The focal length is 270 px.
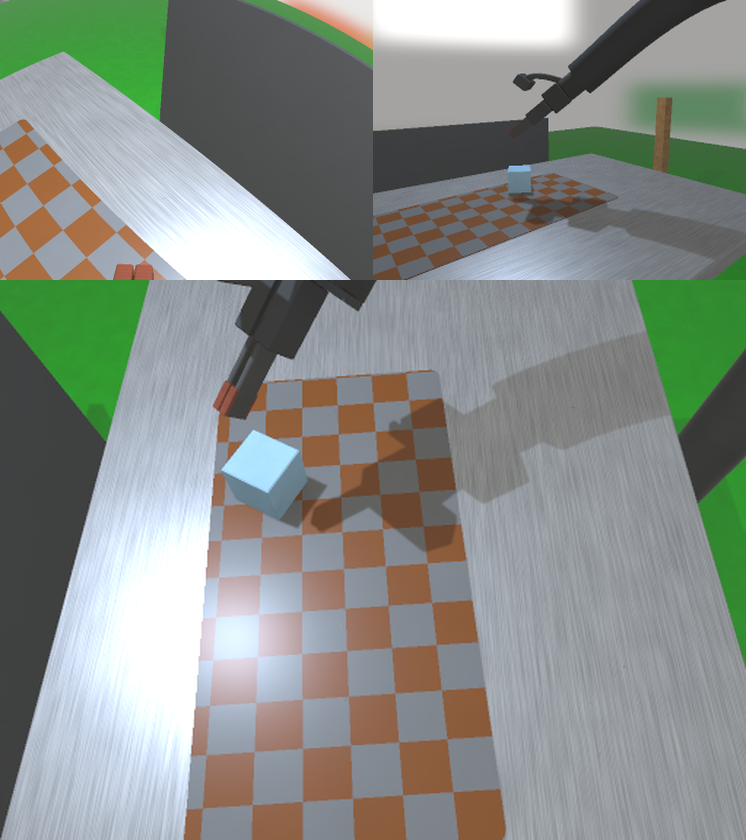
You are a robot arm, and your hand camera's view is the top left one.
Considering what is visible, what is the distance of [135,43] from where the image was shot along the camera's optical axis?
2043 millimetres

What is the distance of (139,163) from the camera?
0.322 metres

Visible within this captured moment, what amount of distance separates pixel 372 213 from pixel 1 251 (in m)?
0.698

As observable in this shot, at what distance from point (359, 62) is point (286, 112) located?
21.5 centimetres

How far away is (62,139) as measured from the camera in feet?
1.096

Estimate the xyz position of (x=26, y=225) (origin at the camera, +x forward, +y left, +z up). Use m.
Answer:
(0.239, 0.170, -0.089)

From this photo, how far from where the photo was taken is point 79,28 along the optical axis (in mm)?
2233

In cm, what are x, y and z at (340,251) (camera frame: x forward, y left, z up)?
(61.7, -44.0, -29.7)

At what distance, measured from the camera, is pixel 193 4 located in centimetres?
61.4

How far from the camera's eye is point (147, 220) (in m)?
0.269

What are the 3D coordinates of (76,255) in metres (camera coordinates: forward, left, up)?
(0.227, 0.108, -0.112)

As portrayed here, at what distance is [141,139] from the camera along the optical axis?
1.151 ft

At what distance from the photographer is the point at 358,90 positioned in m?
0.433

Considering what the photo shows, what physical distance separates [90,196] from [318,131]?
0.485m

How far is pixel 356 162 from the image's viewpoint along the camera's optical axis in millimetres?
496
